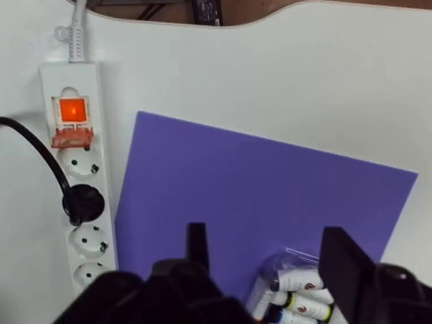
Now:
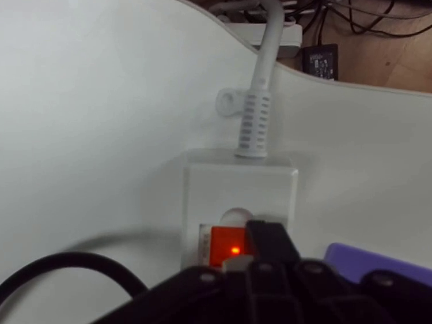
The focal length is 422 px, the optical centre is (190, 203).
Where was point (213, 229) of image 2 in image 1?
[61, 100]
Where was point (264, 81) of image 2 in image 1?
[77, 20]
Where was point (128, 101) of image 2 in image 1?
[8, 37]
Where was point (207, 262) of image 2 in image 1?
[60, 119]
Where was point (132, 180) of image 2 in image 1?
[18, 82]
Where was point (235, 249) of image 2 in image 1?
[74, 111]
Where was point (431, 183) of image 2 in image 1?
[183, 72]
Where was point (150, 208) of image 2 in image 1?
[31, 99]
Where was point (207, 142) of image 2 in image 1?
[56, 57]
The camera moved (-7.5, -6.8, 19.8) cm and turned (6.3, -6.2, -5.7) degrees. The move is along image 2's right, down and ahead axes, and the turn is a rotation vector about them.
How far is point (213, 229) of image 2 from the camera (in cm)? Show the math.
Same point in image 1: (61, 100)
Lens distortion: small
With the camera's turn undone = (61, 100) rotated by (-6.3, 6.2, 5.7) degrees = (120, 141)
Parallax in x = 120 - 213 = -93 px
Pixels from centre = 120 - 190 = -70 px
Depth = (focal length * move right - pixels from centre * move ahead) / parallax = (422 * (-7.5) - (-70) * 19.8) / (-93) = (-3165 - (-1386)) / (-93) = -1779 / (-93) = 19.1 cm
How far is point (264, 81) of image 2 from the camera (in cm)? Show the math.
Same point in image 1: (77, 20)
Lens distortion: small
With the camera's turn undone = (77, 20) rotated by (-6.3, 6.2, 5.7) degrees = (143, 68)
Parallax in x = 143 - 264 = -121 px
Pixels from centre = 143 - 190 = -47 px
Depth = (focal length * move right - pixels from centre * move ahead) / parallax = (422 * (-7.5) - (-47) * 19.8) / (-121) = (-3165 - (-930.6)) / (-121) = -2234.4 / (-121) = 18.5 cm
